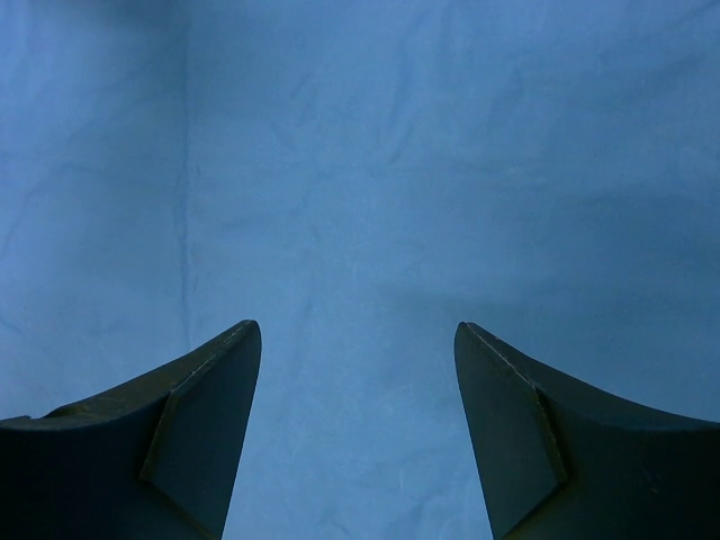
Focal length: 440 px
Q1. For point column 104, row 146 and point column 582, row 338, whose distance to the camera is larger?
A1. point column 104, row 146

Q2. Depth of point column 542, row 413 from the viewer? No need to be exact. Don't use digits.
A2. eight centimetres

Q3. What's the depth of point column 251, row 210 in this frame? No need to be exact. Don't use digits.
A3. twenty-nine centimetres

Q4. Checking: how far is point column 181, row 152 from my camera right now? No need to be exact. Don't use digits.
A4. thirty centimetres

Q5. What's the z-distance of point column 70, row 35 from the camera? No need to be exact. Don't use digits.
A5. thirty-two centimetres

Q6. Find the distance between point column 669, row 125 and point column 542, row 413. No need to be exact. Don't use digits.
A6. nineteen centimetres

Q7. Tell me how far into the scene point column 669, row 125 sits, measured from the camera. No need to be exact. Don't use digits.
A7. twenty centimetres

